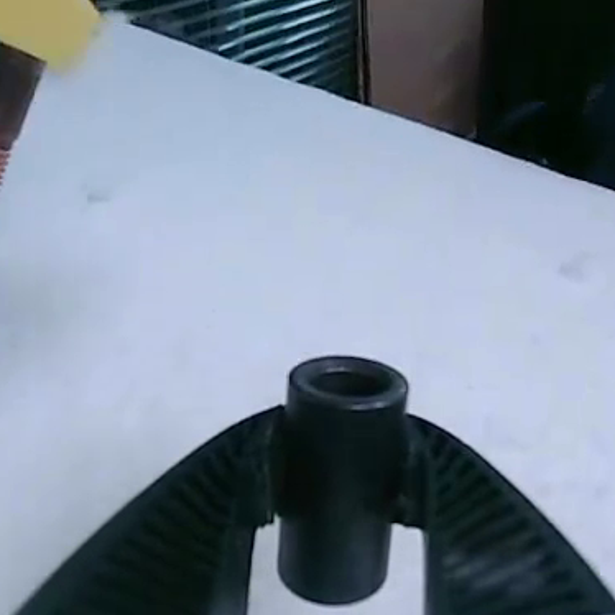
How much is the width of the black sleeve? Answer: 2 centimetres
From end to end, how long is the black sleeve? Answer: 4 centimetres
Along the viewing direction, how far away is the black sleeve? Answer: 12 centimetres
